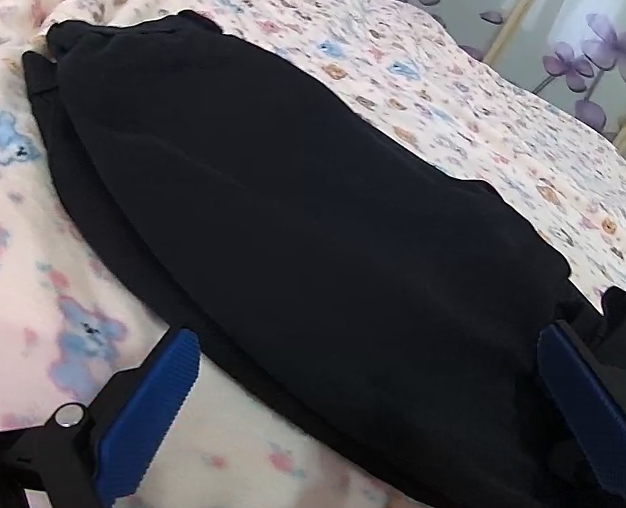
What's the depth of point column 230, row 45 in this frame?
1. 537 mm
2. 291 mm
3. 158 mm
2
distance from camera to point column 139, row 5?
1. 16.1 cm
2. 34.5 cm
2
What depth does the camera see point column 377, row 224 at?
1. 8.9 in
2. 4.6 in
1
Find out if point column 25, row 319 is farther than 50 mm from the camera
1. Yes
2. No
1
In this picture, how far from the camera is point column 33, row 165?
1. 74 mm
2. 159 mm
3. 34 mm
2
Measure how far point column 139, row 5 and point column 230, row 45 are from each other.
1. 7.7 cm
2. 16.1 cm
2
